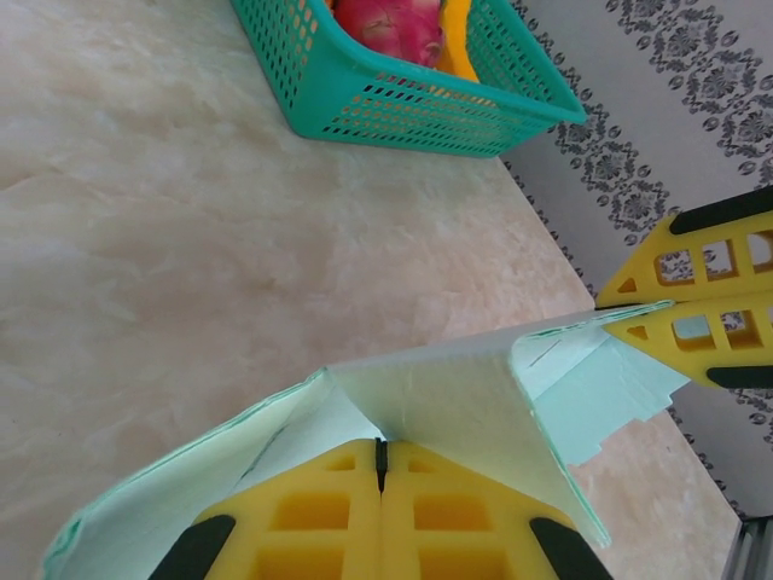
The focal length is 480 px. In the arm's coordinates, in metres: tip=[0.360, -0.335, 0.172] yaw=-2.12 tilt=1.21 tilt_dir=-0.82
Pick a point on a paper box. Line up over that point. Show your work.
Paper box: pixel (447, 400)
Spot straight below the gripper: (166, 568)
Gap right in the image ≈ 0.002 m
Gap up in the image ≈ 0.007 m
Image right, in the arm's axes = (cos(yaw), sin(yaw)) = (cos(-2.12), sin(-2.12)) = (-0.522, -0.853)
Image up, in the arm's axes = (-sin(yaw), cos(yaw)) = (0.853, -0.522)
Move = gap right × image right + gap up × image up = 0.002 × (-0.522, -0.853) + 0.007 × (0.853, -0.522) = (0.005, -0.005) m
Goal = tip + move = (0.360, -0.335) + (0.005, -0.005) = (0.365, -0.340) m
Length of the move = √(0.005² + (-0.005)²) = 0.007 m
Lined up to begin with (within 0.02 m)? 0.007 < 0.02, so yes
